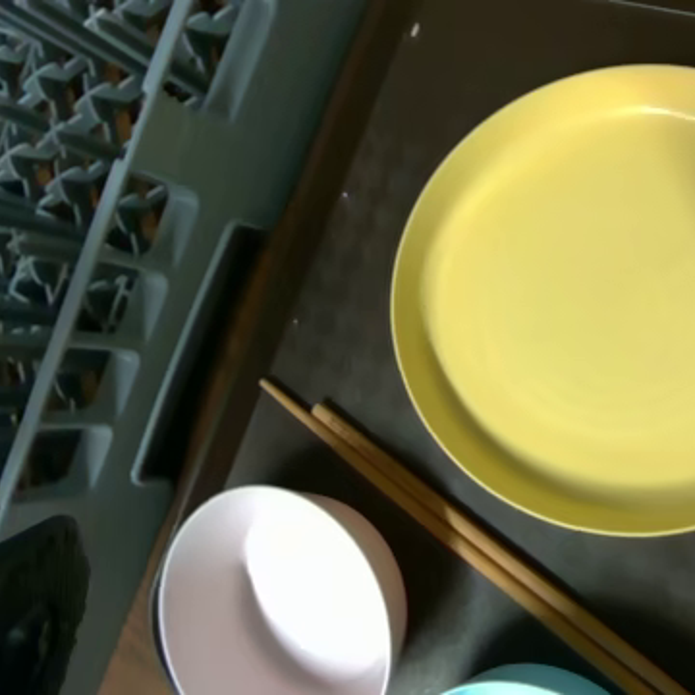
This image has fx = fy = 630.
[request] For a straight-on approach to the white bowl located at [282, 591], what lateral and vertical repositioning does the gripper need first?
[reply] 55 millimetres left, 175 millimetres down
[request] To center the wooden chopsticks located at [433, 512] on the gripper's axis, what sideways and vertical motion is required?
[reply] 20 millimetres right, 119 millimetres down
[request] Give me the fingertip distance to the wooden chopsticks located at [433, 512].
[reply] around 200 millimetres
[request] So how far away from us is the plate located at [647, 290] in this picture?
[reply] around 258 millimetres
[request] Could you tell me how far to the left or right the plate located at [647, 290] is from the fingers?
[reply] 106 millimetres right
